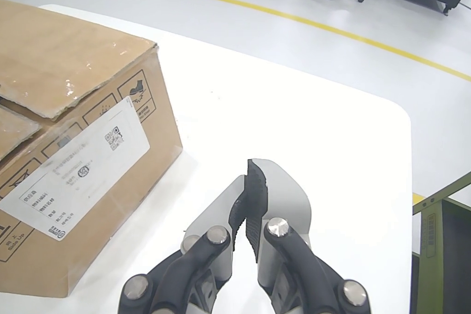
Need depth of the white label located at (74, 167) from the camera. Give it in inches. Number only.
7.2
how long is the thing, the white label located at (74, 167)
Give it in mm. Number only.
127
